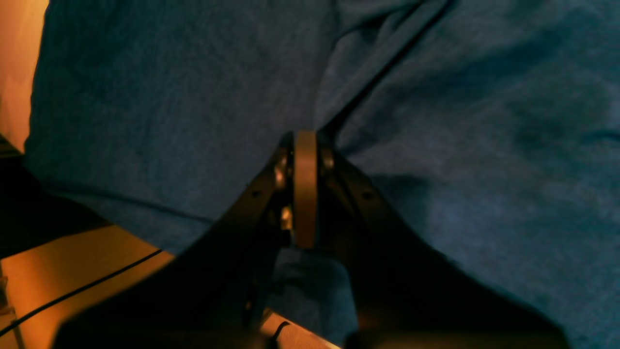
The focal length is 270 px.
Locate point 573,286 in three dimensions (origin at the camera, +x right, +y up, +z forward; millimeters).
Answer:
(128, -54, 127)

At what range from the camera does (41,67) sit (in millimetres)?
268

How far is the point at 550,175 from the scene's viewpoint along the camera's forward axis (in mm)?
124

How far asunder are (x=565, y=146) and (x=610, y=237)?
47mm

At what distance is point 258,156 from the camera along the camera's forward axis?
184 millimetres

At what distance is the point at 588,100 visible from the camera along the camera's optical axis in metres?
0.113

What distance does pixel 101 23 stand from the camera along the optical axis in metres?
0.224

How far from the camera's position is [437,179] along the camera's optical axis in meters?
0.144

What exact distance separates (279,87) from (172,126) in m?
0.100

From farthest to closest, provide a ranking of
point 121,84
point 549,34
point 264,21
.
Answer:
point 121,84
point 264,21
point 549,34

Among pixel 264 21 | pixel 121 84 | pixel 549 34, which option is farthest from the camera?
pixel 121 84

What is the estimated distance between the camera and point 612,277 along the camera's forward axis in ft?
0.396

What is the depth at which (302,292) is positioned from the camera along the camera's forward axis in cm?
18.2

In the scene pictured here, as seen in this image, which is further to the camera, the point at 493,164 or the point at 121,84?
the point at 121,84

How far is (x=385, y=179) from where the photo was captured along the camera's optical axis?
0.504ft

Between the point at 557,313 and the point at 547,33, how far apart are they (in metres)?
0.134

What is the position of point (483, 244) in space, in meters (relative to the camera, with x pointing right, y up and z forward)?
(0.091, -0.037, 0.139)

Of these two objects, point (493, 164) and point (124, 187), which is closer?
point (493, 164)

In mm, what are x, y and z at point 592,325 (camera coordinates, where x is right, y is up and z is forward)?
(137, -73, 126)

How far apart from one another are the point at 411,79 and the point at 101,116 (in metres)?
0.266

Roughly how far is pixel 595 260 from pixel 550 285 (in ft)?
0.073

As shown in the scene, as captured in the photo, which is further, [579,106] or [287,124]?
[287,124]

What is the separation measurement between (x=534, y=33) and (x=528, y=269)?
112mm
